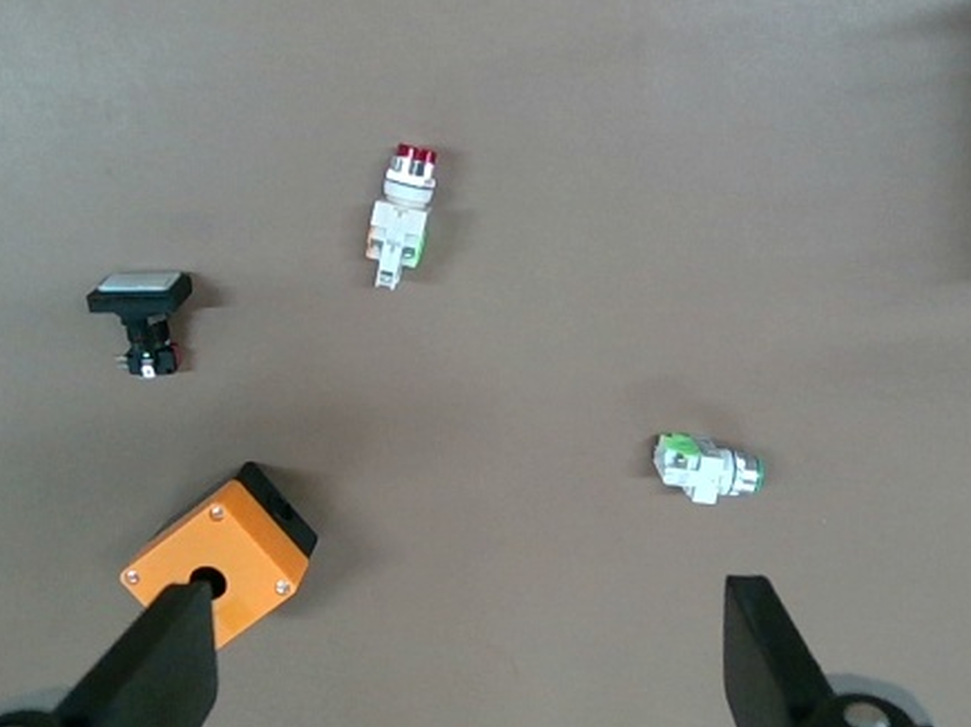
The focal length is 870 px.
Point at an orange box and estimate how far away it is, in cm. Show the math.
Pixel: (242, 540)
Edges: (183, 516), (265, 614)
Size in pixels = √((265 − 183)² + (614 − 516)²) = 128 px
Physical size ≈ 7.4 cm
Distance from the camera = focal length × physical size ÷ size in pixels = 870 × 7.4 ÷ 128 = 50.3 cm
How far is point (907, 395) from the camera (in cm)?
55.5
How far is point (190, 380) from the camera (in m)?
0.541
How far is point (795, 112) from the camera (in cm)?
52.0
